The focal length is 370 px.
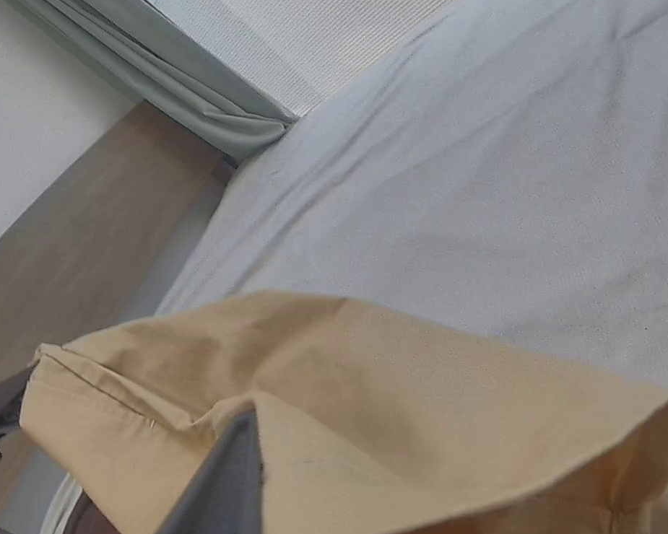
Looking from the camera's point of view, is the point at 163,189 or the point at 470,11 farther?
the point at 163,189

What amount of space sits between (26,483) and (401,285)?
957 mm

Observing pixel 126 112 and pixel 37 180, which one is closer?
pixel 37 180

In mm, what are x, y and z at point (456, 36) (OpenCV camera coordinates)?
(268, -461, 676)

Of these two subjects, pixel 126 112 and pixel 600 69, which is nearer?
pixel 600 69

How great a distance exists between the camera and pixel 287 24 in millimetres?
1109

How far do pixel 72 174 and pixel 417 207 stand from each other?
1062mm

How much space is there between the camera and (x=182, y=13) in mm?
1097

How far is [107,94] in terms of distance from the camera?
1165 mm

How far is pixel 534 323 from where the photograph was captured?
0.259m

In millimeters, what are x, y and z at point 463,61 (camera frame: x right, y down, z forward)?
(237, -346, 584)

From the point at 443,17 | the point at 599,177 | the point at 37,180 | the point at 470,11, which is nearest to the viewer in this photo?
the point at 599,177

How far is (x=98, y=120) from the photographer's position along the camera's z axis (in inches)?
44.01

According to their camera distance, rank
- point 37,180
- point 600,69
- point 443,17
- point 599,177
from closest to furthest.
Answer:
point 599,177 < point 600,69 < point 443,17 < point 37,180

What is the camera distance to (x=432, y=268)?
0.370m

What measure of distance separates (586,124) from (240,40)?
1233 millimetres

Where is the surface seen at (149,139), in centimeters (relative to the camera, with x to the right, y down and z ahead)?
(-66.2, -45.6, 119.3)

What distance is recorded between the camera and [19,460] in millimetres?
649

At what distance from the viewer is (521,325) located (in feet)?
0.871

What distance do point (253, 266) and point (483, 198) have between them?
0.446m

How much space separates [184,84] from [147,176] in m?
0.350

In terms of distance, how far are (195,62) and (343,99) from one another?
0.544m

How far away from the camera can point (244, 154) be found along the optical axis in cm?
131.8
